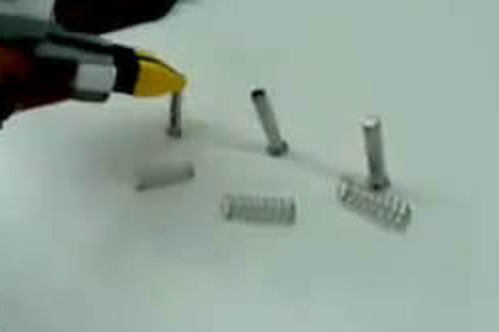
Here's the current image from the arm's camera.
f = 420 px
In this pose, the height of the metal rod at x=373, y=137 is 55 mm.
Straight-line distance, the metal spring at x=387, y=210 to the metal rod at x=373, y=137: 50 mm.
